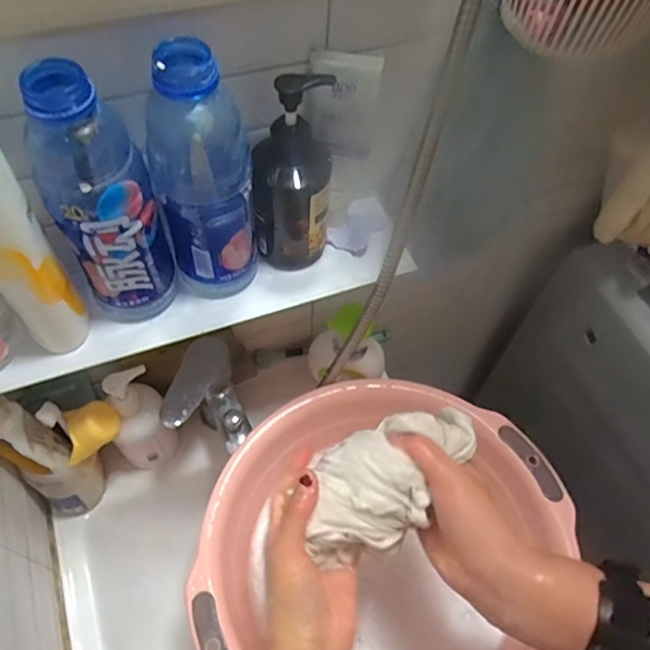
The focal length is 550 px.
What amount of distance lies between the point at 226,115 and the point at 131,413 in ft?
1.119

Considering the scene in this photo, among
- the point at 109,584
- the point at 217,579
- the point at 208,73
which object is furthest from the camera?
the point at 109,584

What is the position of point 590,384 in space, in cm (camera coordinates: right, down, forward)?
(37.6, 8.5, 78.5)

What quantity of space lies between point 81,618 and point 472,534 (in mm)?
442

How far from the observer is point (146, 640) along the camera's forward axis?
0.610 m

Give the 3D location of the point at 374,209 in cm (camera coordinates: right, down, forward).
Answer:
(4.9, -11.4, 54.4)

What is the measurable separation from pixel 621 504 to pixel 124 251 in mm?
771

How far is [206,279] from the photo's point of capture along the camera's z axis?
1.525ft

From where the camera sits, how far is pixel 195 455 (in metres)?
0.676

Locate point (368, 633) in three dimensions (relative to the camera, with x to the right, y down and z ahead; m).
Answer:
(0.043, 0.303, 0.545)

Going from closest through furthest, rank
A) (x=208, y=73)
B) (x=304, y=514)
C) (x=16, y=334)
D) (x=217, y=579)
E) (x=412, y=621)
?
(x=208, y=73), (x=304, y=514), (x=16, y=334), (x=217, y=579), (x=412, y=621)

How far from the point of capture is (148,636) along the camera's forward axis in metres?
0.615

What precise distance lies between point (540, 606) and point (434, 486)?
0.318 feet

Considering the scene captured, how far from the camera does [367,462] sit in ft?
1.308

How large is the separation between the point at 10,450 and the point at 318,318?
1.237 ft

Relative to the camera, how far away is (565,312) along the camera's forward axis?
768mm

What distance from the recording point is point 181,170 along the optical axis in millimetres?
367

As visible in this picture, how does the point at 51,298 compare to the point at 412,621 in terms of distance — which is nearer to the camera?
the point at 51,298

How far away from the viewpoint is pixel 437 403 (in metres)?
0.595

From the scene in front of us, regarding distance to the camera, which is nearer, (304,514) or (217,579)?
(304,514)

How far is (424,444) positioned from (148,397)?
329 mm

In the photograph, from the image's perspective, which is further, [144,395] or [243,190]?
[144,395]

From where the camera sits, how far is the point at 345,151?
1.525 feet
